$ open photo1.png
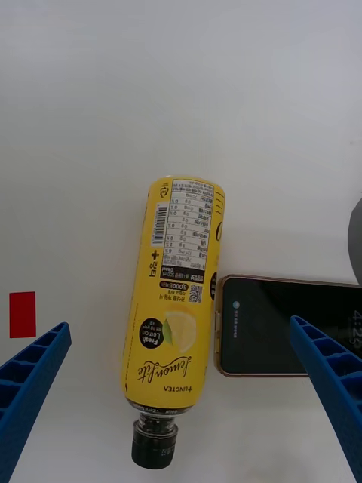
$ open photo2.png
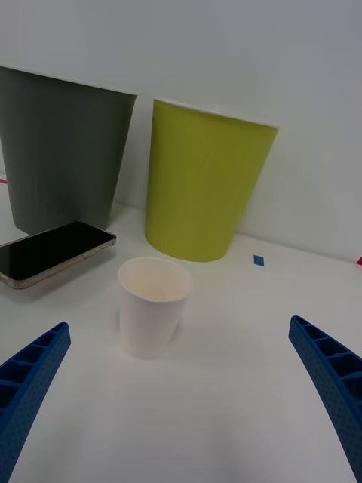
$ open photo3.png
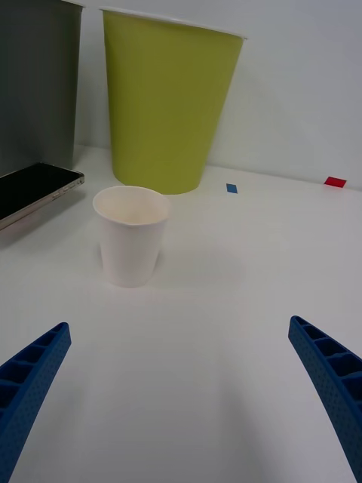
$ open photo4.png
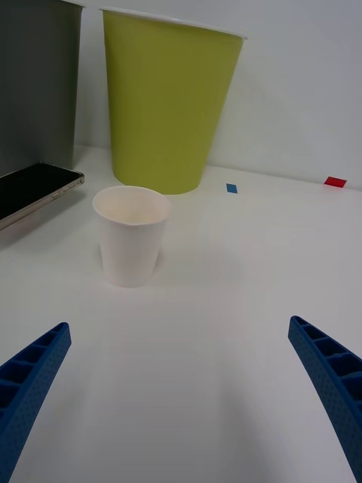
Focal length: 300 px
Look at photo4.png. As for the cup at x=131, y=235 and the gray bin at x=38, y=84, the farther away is the gray bin.
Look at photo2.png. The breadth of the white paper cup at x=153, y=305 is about 6.0 centimeters.
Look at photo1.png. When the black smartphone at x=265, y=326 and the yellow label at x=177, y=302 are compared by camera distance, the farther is the black smartphone.
